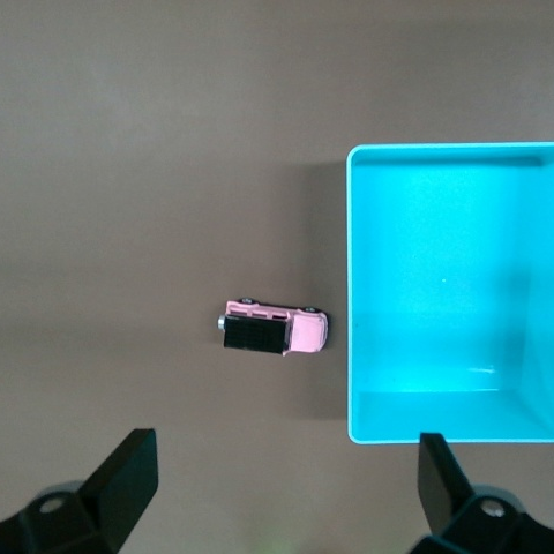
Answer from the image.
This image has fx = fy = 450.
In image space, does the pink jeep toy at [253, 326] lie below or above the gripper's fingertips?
Above.
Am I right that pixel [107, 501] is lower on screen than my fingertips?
Yes.
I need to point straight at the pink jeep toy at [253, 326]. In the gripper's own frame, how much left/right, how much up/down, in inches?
Left by 2.6 in, down by 1.5 in.
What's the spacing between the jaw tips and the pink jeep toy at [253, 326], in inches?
About 14.6 in.
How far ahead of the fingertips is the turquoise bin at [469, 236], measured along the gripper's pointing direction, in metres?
About 0.387 m.
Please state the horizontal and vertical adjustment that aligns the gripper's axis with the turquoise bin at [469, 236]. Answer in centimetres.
Right by 19.4 cm, up by 6.7 cm.
